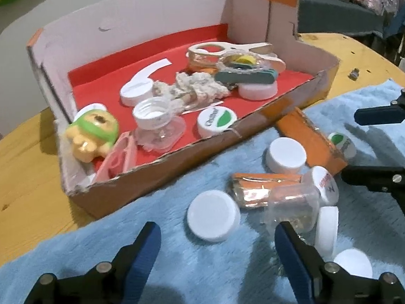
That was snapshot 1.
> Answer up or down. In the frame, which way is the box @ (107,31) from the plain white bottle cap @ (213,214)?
up
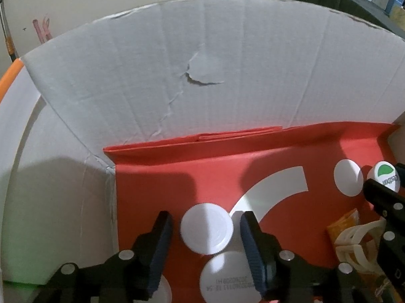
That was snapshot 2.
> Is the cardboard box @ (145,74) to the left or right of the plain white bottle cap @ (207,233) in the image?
left
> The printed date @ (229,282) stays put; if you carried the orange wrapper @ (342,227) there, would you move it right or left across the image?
left
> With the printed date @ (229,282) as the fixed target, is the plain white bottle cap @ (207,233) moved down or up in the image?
down
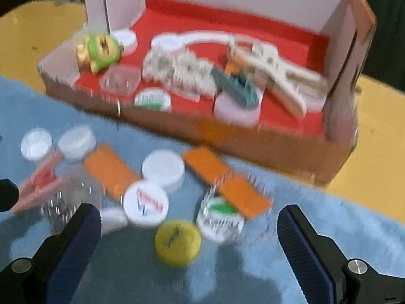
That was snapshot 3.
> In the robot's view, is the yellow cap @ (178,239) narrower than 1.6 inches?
Yep
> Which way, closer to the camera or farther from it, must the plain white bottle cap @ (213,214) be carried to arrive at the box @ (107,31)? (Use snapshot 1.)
farther
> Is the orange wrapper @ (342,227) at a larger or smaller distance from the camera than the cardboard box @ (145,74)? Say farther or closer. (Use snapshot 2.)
farther
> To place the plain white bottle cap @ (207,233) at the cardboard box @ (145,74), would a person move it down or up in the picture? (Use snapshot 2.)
up
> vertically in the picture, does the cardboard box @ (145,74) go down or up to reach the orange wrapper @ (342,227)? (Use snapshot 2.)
down
